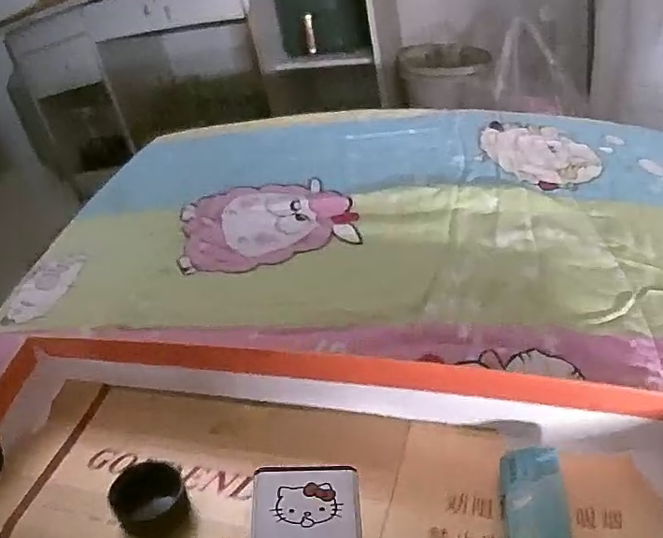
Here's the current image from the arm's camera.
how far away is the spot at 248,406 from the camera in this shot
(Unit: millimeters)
237 mm

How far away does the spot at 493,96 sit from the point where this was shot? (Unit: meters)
1.136 m

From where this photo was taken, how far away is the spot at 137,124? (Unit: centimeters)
181.0 cm

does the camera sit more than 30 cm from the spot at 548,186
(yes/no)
yes

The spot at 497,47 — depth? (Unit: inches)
69.9 in

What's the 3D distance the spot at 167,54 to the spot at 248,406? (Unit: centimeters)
189.4 cm

